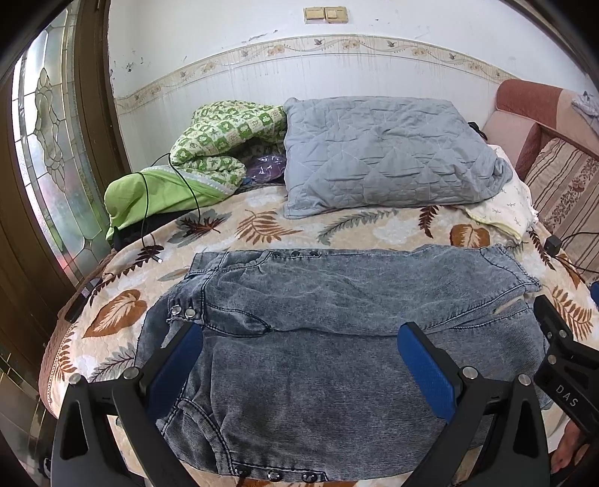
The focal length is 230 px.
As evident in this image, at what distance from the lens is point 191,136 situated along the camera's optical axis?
54.8 cm

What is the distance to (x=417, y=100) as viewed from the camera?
522 millimetres

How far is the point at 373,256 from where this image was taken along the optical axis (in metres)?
0.397

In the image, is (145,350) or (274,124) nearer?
(145,350)

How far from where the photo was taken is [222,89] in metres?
0.754

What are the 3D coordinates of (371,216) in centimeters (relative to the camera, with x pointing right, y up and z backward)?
(16.9, 9.7, -51.2)

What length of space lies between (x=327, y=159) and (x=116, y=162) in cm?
103.6

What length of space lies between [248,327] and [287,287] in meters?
0.081

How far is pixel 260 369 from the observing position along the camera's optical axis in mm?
226

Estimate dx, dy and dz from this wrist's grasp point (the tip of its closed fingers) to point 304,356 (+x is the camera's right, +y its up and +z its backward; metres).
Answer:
(0.007, -0.078, -0.116)

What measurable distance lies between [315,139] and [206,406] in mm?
604

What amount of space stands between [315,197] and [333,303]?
0.319 m

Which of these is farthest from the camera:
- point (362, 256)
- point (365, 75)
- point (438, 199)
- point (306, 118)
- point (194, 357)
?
point (365, 75)

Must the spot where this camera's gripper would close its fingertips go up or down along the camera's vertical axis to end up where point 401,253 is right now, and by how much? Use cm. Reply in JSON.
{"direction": "up", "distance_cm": 4.4}

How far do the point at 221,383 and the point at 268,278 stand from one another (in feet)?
0.581

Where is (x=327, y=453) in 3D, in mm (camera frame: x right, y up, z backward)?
(26, -177, -151)

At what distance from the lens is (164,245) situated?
508 millimetres

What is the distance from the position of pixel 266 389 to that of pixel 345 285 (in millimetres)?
187

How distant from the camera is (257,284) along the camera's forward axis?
0.328 meters

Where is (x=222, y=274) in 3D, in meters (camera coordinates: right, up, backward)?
(-0.116, -0.025, -0.337)

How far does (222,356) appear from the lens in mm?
225

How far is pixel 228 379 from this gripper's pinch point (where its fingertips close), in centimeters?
13.8

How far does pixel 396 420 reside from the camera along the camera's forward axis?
169mm

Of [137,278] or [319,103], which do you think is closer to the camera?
[137,278]

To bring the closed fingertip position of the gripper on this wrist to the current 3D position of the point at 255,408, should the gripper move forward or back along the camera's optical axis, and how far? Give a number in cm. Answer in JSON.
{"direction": "forward", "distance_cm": 5.7}

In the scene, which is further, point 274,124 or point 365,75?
point 365,75

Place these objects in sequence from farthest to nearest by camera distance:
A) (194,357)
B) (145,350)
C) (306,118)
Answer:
(306,118) > (145,350) > (194,357)
